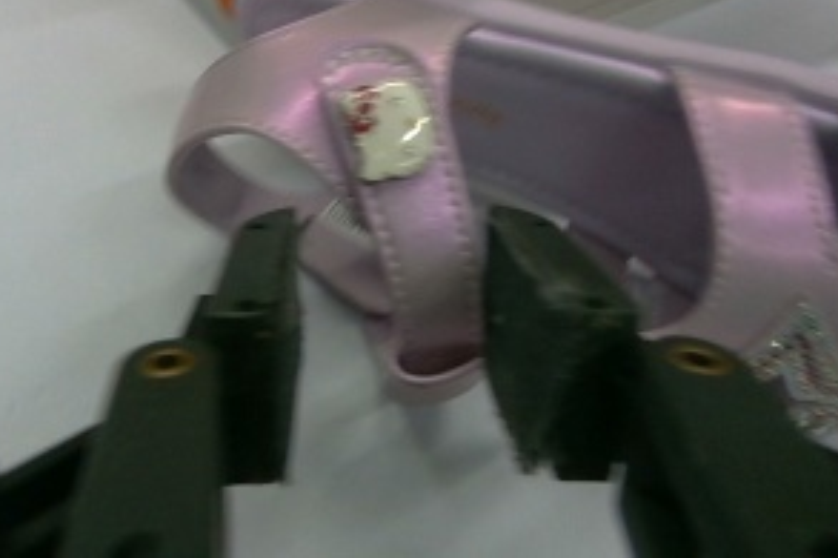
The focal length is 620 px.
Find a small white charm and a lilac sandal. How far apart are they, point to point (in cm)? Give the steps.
Small white charm: at (387, 113), depth ≈ 8.9 cm
Lilac sandal: at (742, 173), depth ≈ 10.1 cm
Difference in the image plane ≈ 5.9 cm
Depth difference = 10.1 - 8.9 = 1.2 cm
Straight-line distance = sqrt(difference in the image plane^2 + depth difference^2) = sqrt(5.9^2 + 1.2^2) = 6.0 cm
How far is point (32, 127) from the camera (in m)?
0.18
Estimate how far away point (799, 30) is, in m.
0.26
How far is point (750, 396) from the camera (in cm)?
6.2
